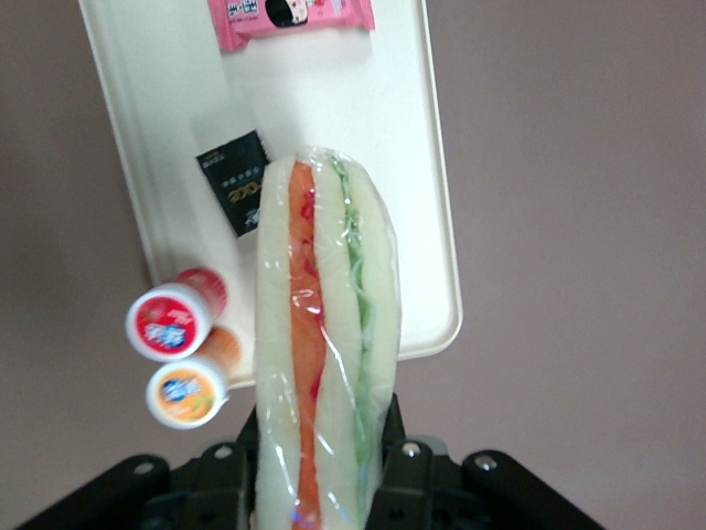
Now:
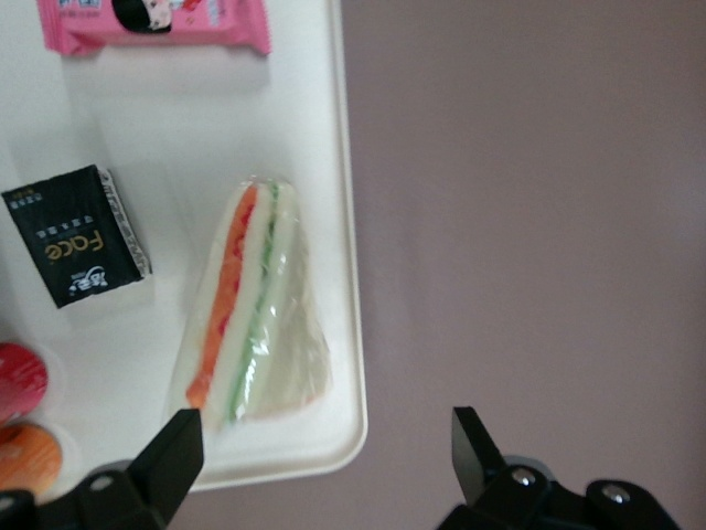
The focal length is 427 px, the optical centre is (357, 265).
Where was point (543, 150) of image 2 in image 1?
[595, 83]
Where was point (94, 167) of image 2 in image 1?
[255, 131]
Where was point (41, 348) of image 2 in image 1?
[221, 271]
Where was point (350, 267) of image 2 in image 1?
[441, 194]
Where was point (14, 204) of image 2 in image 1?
[206, 164]
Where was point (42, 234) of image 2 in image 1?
[226, 184]
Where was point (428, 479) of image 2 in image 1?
[510, 359]
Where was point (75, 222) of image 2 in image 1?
[247, 173]
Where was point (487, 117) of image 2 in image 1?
[546, 61]
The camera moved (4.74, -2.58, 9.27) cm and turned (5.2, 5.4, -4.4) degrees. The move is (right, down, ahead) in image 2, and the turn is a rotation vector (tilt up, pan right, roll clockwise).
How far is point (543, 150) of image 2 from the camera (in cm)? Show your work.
Match in image 1: (595, 83)
Lens distortion: small
With the camera's turn undone = (595, 83) rotated by (-5.2, -5.4, 4.4) degrees = (549, 150)
Disparity in x = 549 - 543 = 6 px, too small to triangulate
Estimated depth ~ 30.6 cm
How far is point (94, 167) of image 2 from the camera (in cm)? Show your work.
Match in image 1: (255, 131)
Lens distortion: small
With the camera's turn undone = (255, 131) rotated by (-5.2, -5.4, 4.4) degrees = (224, 161)
Disparity in x = 224 - 94 = 130 px
Pixels from centre = 224 - 357 = -133 px
Depth = (focal length * move right - pixels from centre * move ahead) / disparity = (427 * 4.74 - (-133) * 9.27) / 130 = (2023.98 - (-1232.91)) / 130 = 3256.89 / 130 = 25.1 cm
